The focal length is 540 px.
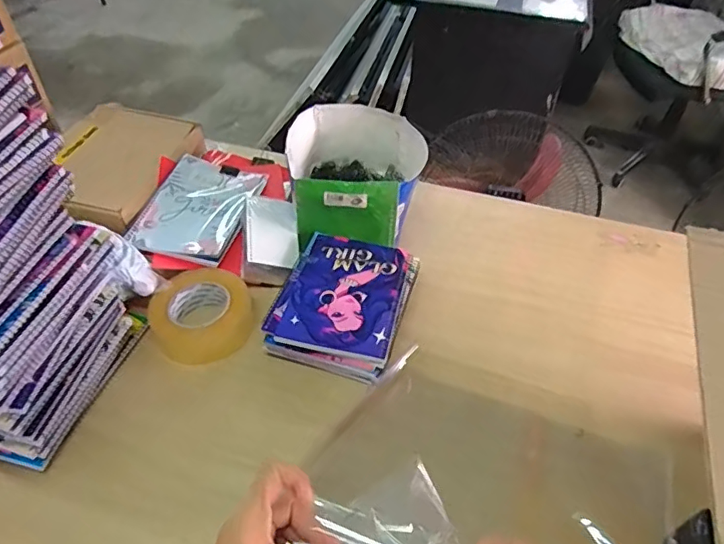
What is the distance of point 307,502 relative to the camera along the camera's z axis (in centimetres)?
37.9

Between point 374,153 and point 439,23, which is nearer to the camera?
point 374,153

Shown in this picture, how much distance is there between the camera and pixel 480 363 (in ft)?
2.505

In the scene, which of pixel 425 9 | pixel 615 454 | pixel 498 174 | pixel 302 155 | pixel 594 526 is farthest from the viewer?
pixel 425 9

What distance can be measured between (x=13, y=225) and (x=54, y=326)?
14.9 centimetres

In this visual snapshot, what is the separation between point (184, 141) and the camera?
1009 millimetres

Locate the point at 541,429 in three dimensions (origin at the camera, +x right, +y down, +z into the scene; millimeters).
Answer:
(229, 201, 681)

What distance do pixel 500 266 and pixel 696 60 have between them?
2.064 metres

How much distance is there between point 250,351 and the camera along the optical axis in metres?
0.750

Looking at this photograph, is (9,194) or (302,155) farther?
(302,155)

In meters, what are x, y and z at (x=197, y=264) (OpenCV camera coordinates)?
(-0.252, -0.011, 0.819)

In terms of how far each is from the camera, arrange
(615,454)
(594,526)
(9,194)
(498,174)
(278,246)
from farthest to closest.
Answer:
(498,174) → (278,246) → (615,454) → (594,526) → (9,194)

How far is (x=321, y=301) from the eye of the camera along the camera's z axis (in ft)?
2.413

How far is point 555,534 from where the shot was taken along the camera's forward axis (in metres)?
0.580

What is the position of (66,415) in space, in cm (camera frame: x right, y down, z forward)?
(-35.5, 17.2, 64.4)

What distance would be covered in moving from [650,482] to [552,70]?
2.004 m

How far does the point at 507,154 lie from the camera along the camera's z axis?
1164 mm

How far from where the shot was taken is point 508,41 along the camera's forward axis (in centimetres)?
224.0

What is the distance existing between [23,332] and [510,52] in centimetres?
220.0

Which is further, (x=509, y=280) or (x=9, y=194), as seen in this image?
(x=509, y=280)

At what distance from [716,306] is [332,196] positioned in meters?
0.508

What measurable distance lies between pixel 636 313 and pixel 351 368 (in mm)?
459

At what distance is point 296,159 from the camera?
91.2 centimetres
